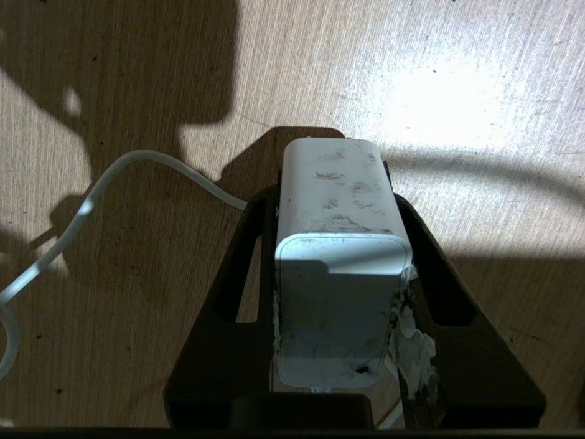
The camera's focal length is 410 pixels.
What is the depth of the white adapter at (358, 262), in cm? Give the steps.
True size ≈ 3.0 cm
Endpoints: (275, 264), (412, 262)
Size in pixels = √((412 − 275)² + (264 − 262)²) = 137 px
Depth = focal length × true size / size in pixels = 410 × 3.0 / 137 = 9.0 cm
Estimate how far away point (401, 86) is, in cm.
13.1
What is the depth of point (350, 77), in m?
0.130
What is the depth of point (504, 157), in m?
0.136
